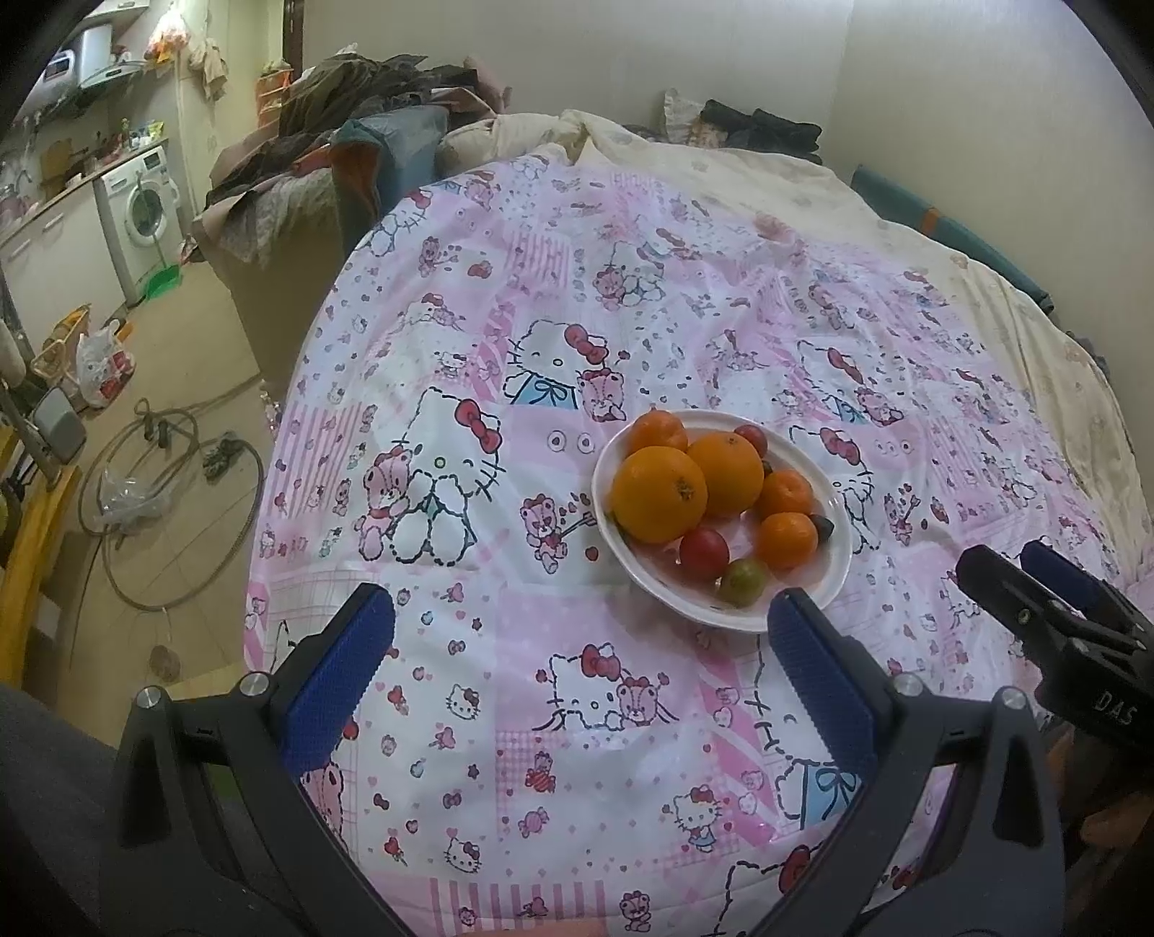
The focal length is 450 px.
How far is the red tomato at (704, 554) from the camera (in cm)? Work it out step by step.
Real size ≈ 3.4 cm
Edges: (704, 527), (704, 581)
Apparent size = 581 - 527 = 54 px
Depth = focal length · real size / apparent size = 450 · 3.4 / 54 = 28.3 cm
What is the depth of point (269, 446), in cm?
88.5
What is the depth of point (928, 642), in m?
0.23
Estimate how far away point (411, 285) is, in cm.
41.7
